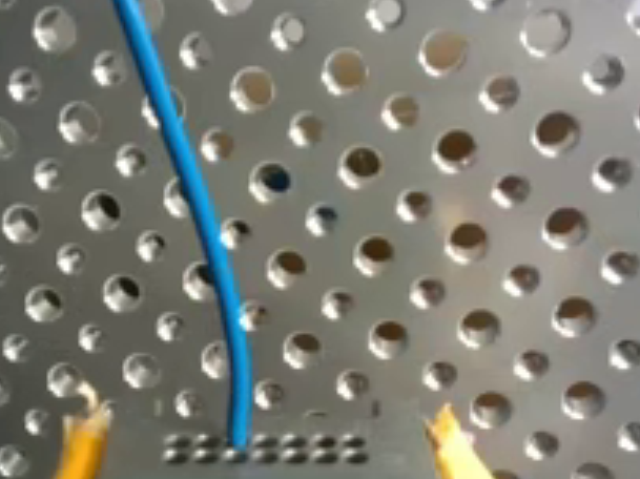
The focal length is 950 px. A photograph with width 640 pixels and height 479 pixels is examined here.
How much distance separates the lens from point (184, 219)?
21.4 centimetres

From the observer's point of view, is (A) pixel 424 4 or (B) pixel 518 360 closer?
(A) pixel 424 4

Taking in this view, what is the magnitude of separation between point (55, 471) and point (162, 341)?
48 millimetres

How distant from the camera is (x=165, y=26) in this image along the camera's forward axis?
0.204 metres

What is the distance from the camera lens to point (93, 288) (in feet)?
0.725

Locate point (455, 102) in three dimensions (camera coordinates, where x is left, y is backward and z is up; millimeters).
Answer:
(-28, -203, 28)

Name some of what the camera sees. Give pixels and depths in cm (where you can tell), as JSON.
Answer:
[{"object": "blue cable", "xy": [187, 181]}, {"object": "perforated table", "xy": [600, 231], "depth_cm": 20.7}]

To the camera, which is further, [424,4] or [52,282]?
[52,282]

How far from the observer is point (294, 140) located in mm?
208

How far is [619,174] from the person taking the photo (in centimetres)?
20.7

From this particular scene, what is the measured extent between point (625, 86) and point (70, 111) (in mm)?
118

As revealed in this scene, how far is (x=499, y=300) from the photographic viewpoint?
21.3cm

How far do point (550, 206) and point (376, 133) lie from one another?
0.040m

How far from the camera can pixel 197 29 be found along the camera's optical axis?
8.02 inches

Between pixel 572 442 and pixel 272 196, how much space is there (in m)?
0.089

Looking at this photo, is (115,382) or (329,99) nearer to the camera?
(329,99)

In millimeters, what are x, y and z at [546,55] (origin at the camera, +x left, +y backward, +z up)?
(-45, -199, 37)

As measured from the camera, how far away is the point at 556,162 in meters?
0.204
